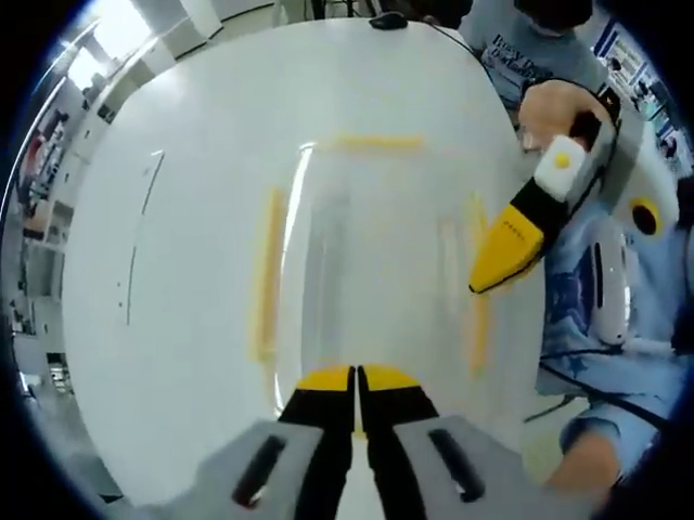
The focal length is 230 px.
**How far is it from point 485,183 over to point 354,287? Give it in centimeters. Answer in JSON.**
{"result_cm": 18.9}

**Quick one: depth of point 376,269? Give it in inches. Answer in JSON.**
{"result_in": 8.3}

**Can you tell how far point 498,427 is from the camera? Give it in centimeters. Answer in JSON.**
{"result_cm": 16.8}

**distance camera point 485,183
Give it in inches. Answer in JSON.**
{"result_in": 8.7}

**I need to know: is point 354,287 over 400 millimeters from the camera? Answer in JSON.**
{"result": false}

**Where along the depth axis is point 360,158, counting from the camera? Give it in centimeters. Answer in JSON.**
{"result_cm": 23.4}

